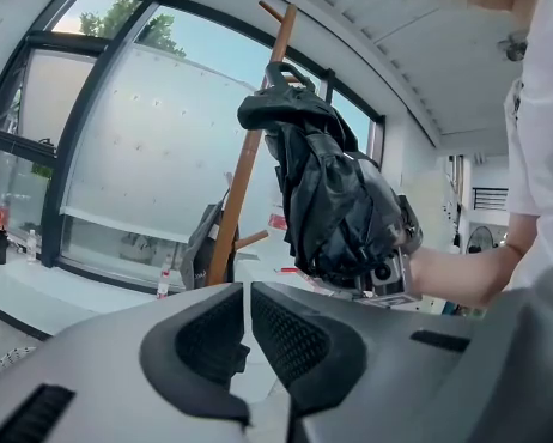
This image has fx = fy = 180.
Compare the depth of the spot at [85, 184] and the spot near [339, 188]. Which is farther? spot at [85, 184]
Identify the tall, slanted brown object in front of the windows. It is a wooden stand with pegs, like a coat rack.
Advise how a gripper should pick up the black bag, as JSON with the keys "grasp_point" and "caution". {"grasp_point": "top carry handle", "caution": "lift slowly and keep loose straps from snagging on the wooden stand"}
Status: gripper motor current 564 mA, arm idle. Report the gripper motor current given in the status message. 564 mA
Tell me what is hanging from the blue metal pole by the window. The pole is brown and looks wooden, not blue metal.
